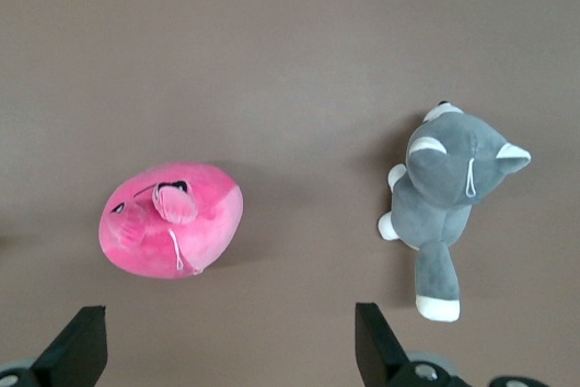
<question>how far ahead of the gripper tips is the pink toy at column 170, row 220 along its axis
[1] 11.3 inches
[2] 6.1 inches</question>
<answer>1</answer>
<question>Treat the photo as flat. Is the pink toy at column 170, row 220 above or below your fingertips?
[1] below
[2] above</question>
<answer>2</answer>
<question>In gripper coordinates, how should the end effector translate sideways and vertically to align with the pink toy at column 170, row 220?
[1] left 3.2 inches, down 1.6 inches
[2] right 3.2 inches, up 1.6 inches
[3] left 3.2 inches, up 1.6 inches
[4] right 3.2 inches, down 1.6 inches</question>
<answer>1</answer>
